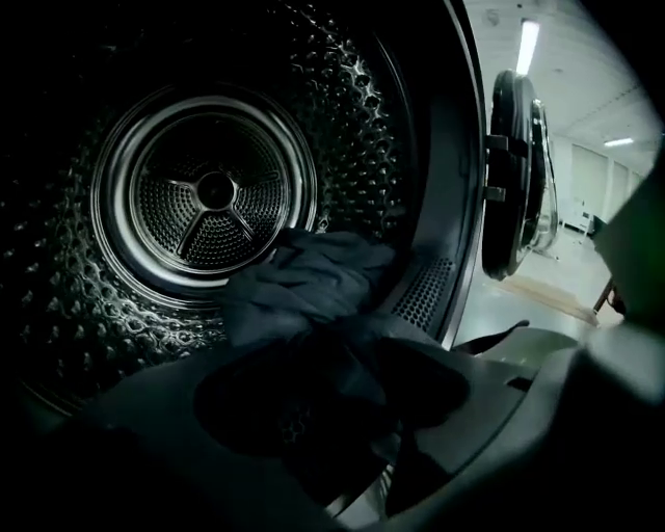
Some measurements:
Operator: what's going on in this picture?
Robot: a gripper is holding some dark fabric at the opening of a dryer-like machine with a shiny metal drum, with a bright white room off to the right.
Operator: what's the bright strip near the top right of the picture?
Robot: it's a long light on the ceiling.
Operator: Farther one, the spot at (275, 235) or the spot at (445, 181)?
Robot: spot at (275, 235)
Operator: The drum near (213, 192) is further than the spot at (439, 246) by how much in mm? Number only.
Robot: 125
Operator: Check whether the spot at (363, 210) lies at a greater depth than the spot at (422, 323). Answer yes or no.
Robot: yes
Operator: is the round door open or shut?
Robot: the round door is swung open.
